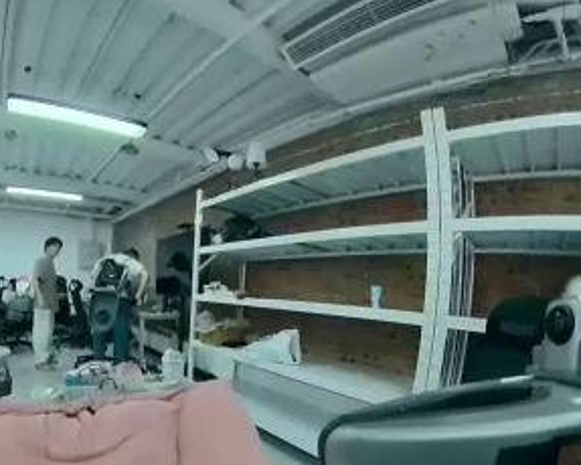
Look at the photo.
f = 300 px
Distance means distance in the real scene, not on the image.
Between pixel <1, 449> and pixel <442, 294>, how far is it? 170 centimetres.
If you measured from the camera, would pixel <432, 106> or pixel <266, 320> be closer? Pixel <432, 106>.
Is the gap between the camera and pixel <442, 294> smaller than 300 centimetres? Yep.
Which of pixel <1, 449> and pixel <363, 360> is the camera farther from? Pixel <363, 360>.
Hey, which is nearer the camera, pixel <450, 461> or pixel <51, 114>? Pixel <450, 461>.
